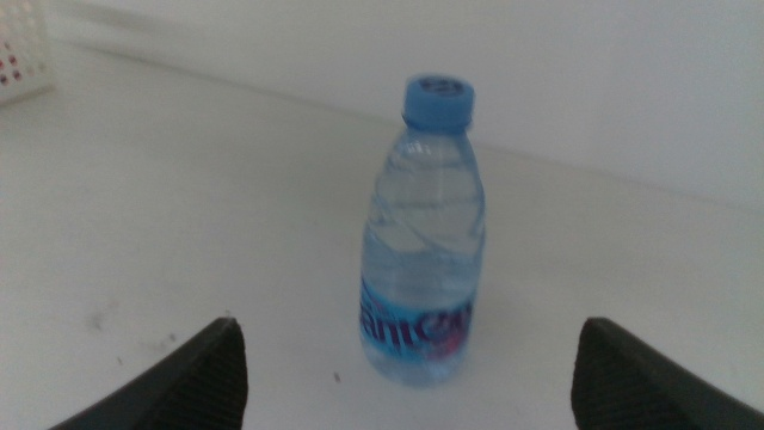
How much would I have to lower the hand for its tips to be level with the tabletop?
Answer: 0.150 m
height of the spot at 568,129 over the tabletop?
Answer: 0.046 m
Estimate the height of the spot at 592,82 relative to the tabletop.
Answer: 0.095 m
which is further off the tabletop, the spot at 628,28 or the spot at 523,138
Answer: the spot at 628,28
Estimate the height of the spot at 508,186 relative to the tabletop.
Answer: 0.000 m
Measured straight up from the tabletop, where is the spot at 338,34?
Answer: 0.091 m
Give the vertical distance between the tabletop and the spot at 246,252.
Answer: 0.000 m
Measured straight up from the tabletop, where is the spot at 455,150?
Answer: 0.136 m
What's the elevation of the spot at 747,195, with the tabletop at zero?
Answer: 0.024 m
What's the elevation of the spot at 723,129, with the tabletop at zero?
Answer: 0.078 m
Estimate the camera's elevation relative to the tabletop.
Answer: 0.240 m
